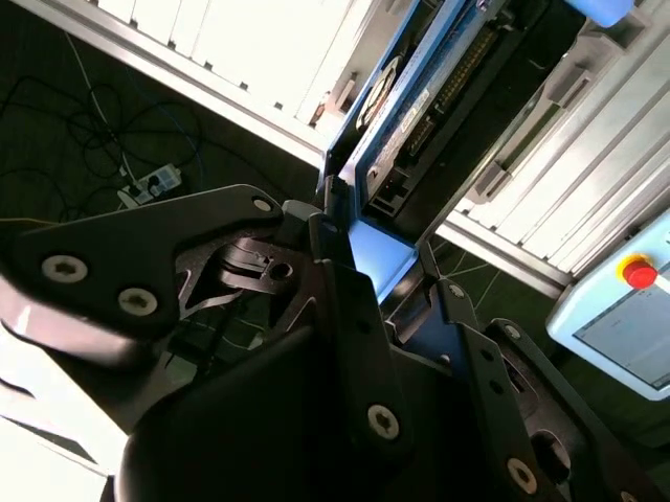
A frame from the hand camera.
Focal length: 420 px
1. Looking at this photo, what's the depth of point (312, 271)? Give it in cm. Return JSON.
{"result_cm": 10.2}
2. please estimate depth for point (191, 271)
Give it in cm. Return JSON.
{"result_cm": 9.3}
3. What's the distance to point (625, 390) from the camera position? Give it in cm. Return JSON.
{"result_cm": 172.8}
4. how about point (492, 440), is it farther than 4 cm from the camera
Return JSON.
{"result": true}
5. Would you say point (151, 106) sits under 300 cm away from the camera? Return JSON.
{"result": true}
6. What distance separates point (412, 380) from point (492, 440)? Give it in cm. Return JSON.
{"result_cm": 1.9}
